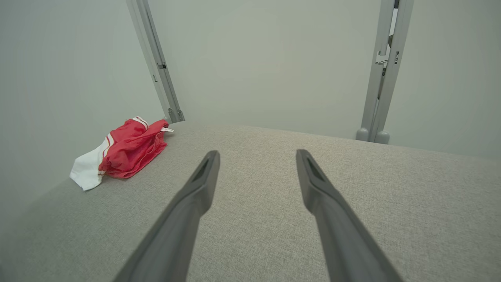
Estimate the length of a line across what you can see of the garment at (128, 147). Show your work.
True span: about 24.6 cm
Opposite edges: (80, 186), (164, 120)
Span in pixels = sqrt((164 - 80)^2 + (186 - 120)^2) = 107 px
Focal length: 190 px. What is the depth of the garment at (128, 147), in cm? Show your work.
Distance from the camera = focal length * true span / span in pixels = 190 * 24.6 / 107 = 43.7 cm
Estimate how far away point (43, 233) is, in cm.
29.9
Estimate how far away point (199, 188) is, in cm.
8.3
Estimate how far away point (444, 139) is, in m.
0.598
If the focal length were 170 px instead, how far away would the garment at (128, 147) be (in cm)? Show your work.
Distance from the camera = focal length * true span / span in pixels = 170 * 24.6 / 107 = 39.1 cm
